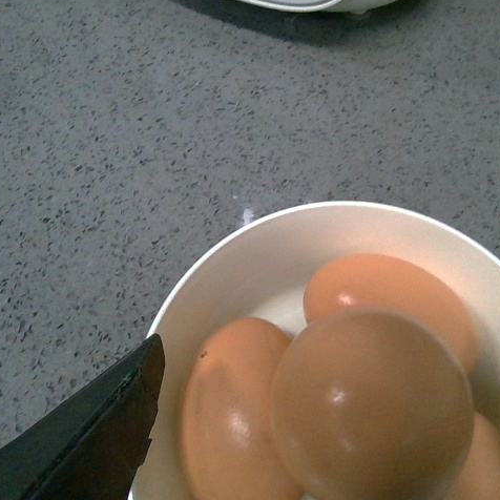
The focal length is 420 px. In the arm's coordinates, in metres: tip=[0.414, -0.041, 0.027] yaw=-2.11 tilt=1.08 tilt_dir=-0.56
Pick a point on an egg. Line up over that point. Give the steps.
Egg: at (372, 410)
Going straight down, the gripper lands at: (327, 347)
Error right in the image ≈ 0.005 m
Error up in the image ≈ -0.018 m
Image right, in the arm's axes = (cos(yaw), sin(yaw)) = (cos(-2.11), sin(-2.11)) = (-0.513, -0.858)
Image up, in the arm's axes = (-sin(yaw), cos(yaw)) = (0.858, -0.513)
Move = error right * image right + error up * image up = 0.005 * (-0.513, -0.858) + (-0.018) * (0.858, -0.513) = (-0.018, 0.005) m
Target = tip + move = (0.414, -0.041) + (-0.018, 0.005) = (0.396, -0.036) m
Length of the move = sqrt((-0.018)^2 + 0.005^2) = 0.019 m
Already lined up (within 0.02 m)? 0.019 < 0.02, so yes
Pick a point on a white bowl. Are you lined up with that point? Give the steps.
White bowl: at (255, 274)
Going straight down, the gripper lands at: (327, 347)
Error right in the image ≈ -0.020 m
Error up in the image ≈ 0.033 m
Image right, in the arm's axes = (cos(yaw), sin(yaw)) = (cos(-2.11), sin(-2.11)) = (-0.513, -0.858)
Image up, in the arm's axes = (-sin(yaw), cos(yaw)) = (0.858, -0.513)
Move = error right * image right + error up * image up = -0.020 * (-0.513, -0.858) + 0.033 * (0.858, -0.513) = (0.039, 0.000) m
Target = tip + move = (0.414, -0.041) + (0.039, 0.000) = (0.453, -0.041) m
Length of the move = sqrt(0.039^2 + 0.000^2) = 0.039 m
Lined up (within 0.02 m)? 0.039 >= 0.02, so no
